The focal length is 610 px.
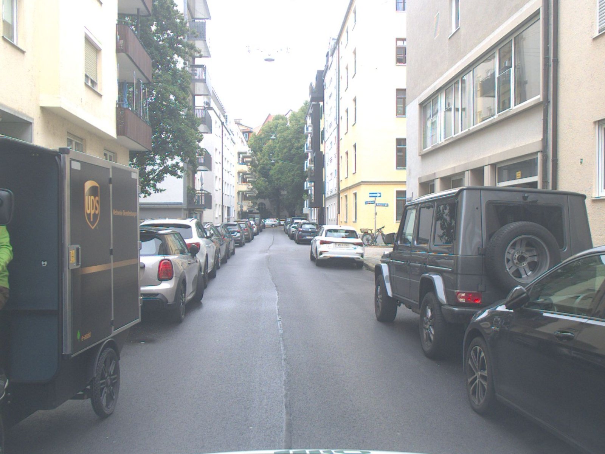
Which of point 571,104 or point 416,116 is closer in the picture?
point 571,104

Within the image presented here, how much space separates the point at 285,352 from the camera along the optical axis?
718 cm

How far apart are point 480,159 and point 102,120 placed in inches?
453

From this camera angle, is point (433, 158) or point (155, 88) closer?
point (433, 158)

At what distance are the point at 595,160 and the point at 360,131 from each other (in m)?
29.9

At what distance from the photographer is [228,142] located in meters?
79.6

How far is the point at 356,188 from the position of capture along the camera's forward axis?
4287 cm

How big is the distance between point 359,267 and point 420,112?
650cm

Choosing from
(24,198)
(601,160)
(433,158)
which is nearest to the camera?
(24,198)

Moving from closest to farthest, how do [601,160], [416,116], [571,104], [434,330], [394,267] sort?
[434,330]
[394,267]
[601,160]
[571,104]
[416,116]

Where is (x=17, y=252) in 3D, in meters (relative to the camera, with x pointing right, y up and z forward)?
(-1.92, -0.16, 4.09)

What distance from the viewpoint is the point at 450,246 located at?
23.3 ft

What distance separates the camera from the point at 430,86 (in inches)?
892

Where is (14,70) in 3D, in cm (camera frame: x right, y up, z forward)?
(-645, 335, 1355)

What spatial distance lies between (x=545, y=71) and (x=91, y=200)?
11199mm

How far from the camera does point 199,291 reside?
11.8 m

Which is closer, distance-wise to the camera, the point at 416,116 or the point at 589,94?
the point at 589,94

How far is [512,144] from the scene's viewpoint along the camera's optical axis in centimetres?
1498

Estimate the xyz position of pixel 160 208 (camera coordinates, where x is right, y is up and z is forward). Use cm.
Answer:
(-958, 118, 4105)

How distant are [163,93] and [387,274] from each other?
19299 millimetres

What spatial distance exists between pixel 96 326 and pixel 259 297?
8.20 metres

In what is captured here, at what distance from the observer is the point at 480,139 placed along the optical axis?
681 inches

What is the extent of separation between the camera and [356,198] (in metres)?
44.4
